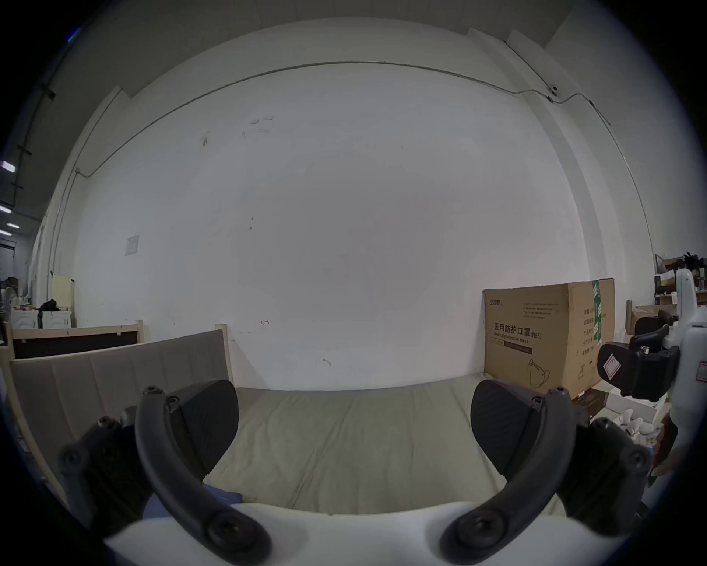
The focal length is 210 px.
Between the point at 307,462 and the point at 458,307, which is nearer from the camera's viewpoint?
the point at 307,462

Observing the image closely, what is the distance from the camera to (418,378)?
41.92 inches

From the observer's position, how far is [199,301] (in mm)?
1092

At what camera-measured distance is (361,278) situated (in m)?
1.105

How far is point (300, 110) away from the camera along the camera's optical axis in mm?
1182

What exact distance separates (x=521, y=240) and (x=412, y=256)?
845mm

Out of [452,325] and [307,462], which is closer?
[307,462]

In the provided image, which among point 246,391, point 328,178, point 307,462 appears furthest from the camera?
point 328,178

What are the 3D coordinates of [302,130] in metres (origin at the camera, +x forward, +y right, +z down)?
(1.165, -0.357, -1.052)

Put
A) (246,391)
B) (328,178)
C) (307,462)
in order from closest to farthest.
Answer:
(307,462) → (246,391) → (328,178)

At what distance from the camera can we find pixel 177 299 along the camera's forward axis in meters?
1.093

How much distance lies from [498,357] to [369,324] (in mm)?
759

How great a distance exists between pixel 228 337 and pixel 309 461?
0.891 meters

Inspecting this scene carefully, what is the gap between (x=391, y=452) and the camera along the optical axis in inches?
19.89

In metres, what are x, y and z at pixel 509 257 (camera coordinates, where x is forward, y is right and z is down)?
(1.114, 1.006, -0.170)

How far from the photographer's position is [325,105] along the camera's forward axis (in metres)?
1.182

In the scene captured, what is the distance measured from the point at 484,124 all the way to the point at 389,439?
2.131 m

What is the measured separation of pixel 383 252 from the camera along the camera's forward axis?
1.114 m

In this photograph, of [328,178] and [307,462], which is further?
[328,178]

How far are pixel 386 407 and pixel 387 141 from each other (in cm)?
151.5

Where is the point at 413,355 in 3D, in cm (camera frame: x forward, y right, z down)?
(107.7, 32.5, 39.2)

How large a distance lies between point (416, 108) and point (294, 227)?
128.4 centimetres

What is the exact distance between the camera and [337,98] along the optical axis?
1.187 metres
